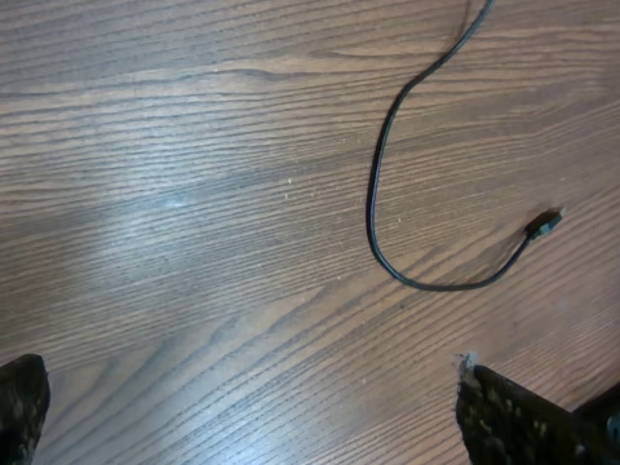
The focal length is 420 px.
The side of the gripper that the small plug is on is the right.
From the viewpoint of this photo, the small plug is 0.377 m away.
